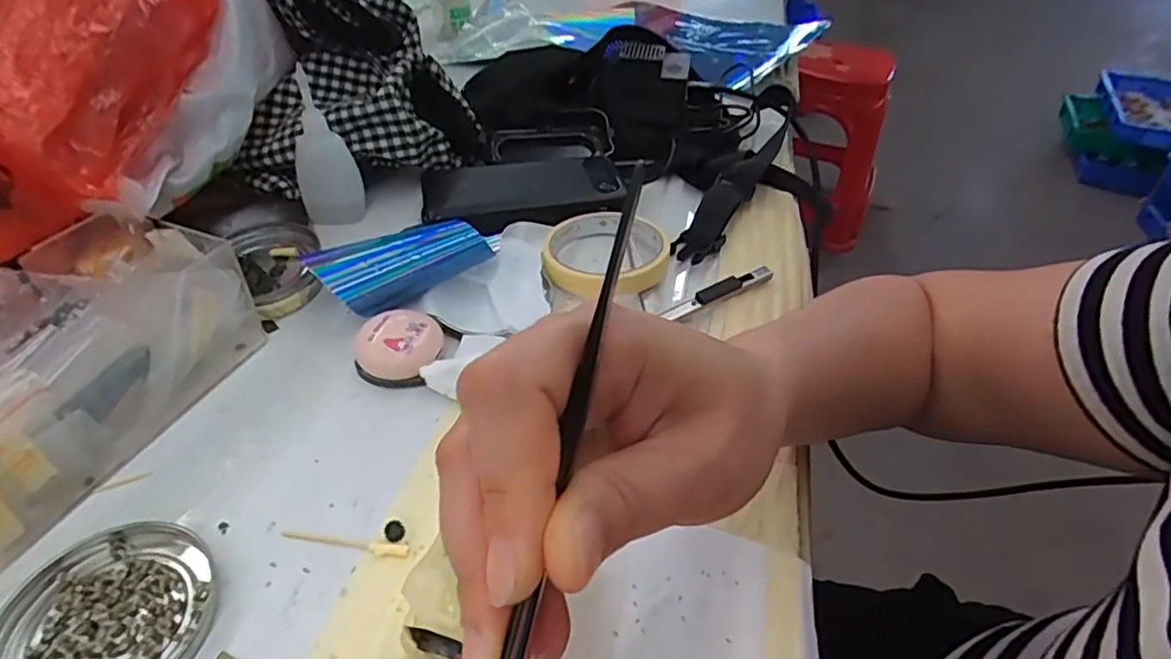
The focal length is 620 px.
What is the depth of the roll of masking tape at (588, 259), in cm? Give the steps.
Edges: (541, 252), (670, 252)
Physical span ≈ 9.1 cm
Apparent span = 670 - 541 = 129 px
Distance = focal length · physical span / apparent span = 620 · 9.1 / 129 = 43.7 cm
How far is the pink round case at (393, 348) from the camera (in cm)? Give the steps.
Edges: (354, 344), (444, 344)
Physical span ≈ 5.2 cm
Apparent span = 444 - 354 = 90 px
Distance = focal length · physical span / apparent span = 620 · 5.2 / 90 = 35.8 cm
